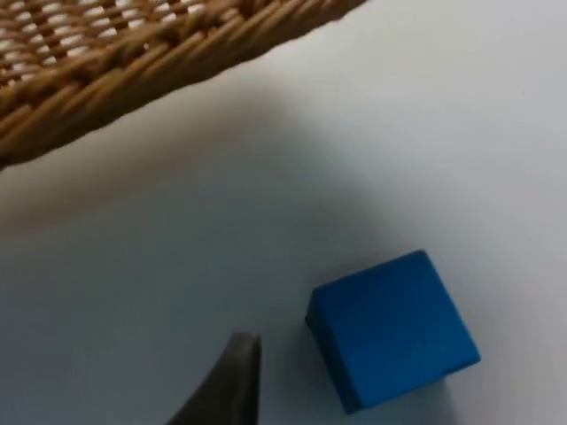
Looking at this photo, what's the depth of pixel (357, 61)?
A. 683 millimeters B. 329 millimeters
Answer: B
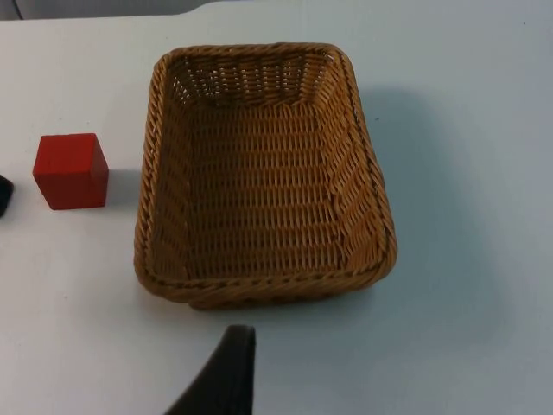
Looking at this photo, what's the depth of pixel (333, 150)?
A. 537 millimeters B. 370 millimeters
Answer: A
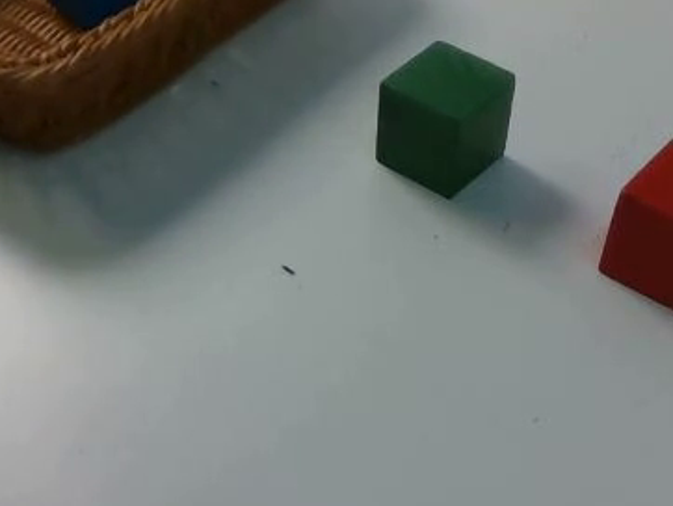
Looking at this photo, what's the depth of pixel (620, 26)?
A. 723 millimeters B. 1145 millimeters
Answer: A
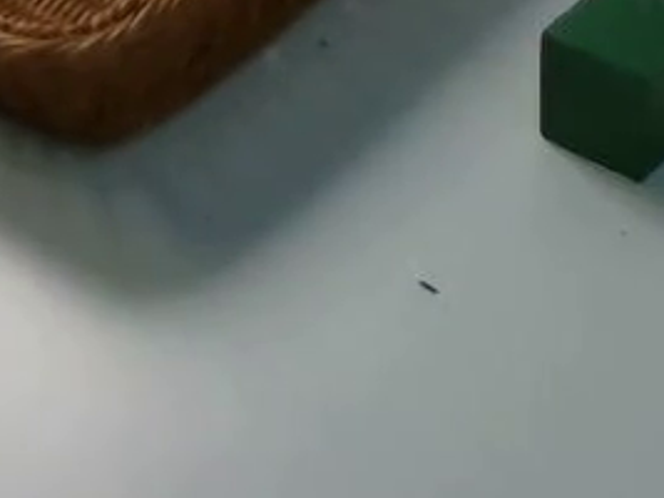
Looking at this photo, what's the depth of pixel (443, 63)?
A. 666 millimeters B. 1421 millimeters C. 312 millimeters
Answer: A
